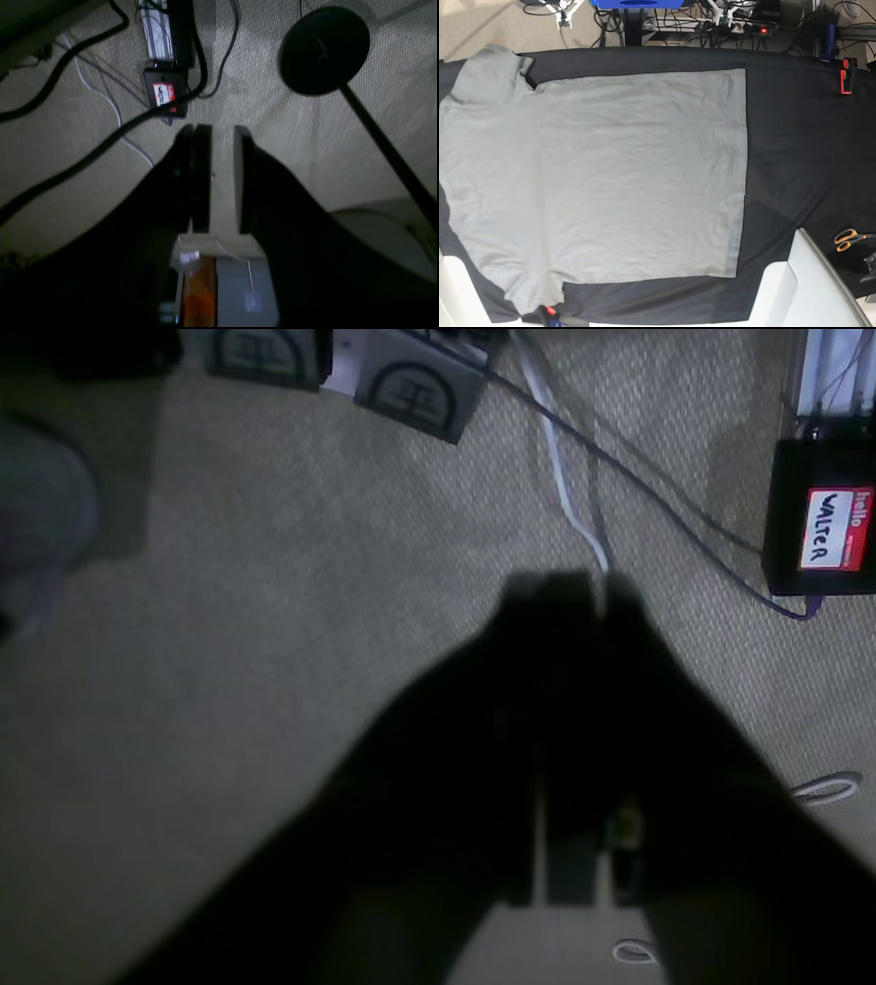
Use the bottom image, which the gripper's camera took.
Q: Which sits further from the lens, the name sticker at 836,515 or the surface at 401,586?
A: the surface at 401,586
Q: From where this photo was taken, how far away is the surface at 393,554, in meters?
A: Approximately 0.776 meters.
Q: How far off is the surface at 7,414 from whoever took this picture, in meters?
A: Around 0.741 meters.
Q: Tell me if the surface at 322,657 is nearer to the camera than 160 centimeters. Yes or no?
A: yes
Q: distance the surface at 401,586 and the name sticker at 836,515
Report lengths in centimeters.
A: That's roughly 41.1 centimeters.
